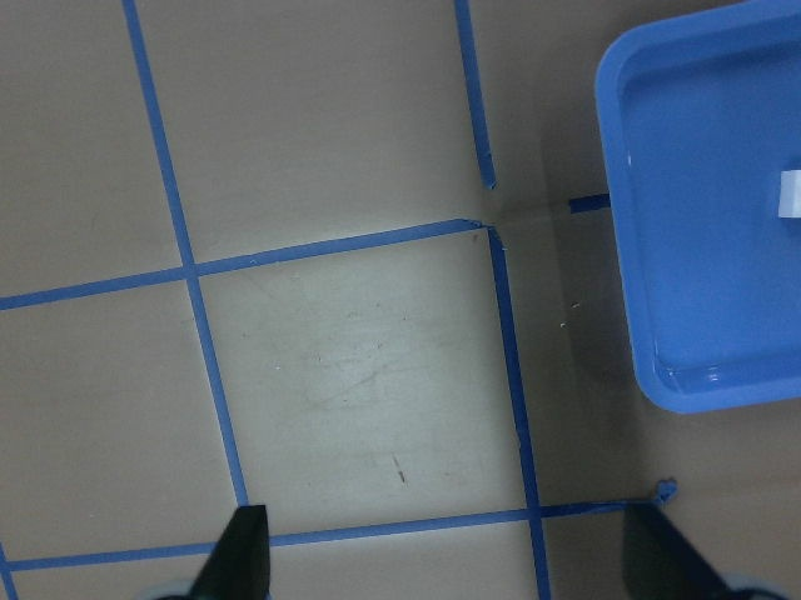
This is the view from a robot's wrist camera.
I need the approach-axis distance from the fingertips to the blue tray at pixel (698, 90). Roughly 10.5 inches.
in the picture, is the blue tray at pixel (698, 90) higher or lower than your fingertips Higher.
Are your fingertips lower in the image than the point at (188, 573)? No.
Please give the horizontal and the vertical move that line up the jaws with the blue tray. 7.5 inches right and 6.9 inches up.
